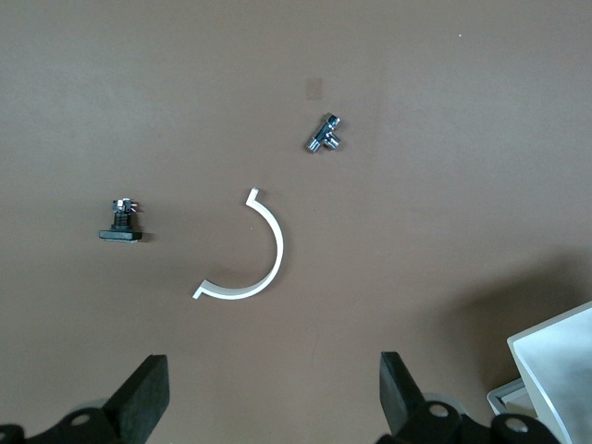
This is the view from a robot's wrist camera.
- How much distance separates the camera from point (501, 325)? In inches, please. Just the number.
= 22.6
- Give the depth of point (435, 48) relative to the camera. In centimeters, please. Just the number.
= 49.7
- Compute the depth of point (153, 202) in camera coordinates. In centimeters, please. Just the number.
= 54.6
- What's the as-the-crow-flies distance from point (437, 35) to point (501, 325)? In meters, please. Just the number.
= 0.452
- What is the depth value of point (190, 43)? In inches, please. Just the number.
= 19.7
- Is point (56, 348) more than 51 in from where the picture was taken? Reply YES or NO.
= NO
